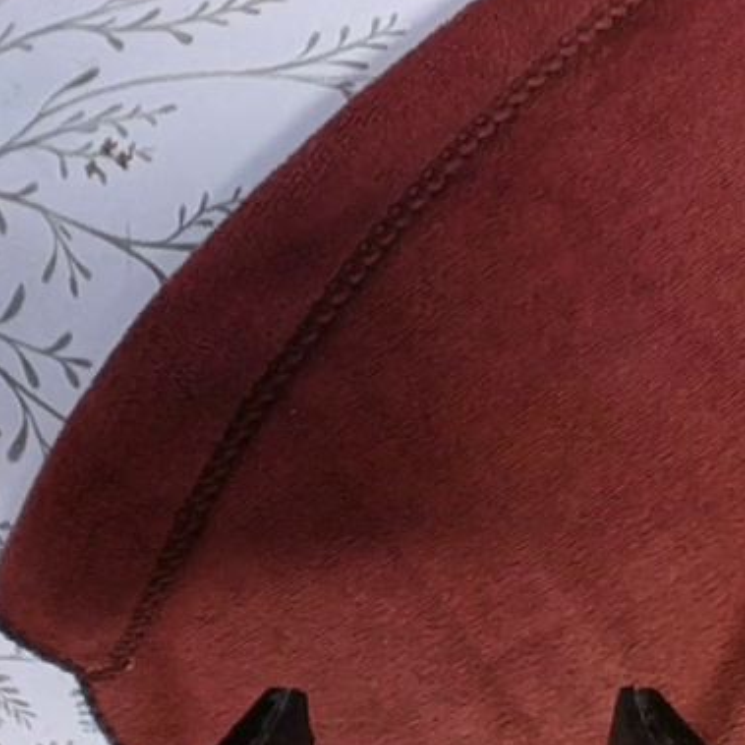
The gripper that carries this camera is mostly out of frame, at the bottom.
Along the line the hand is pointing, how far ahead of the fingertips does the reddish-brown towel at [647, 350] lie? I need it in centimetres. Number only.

6.6

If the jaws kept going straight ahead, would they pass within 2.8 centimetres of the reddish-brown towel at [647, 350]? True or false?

false

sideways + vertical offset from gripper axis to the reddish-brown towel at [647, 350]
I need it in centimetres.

right: 3.9 / up: 3.3

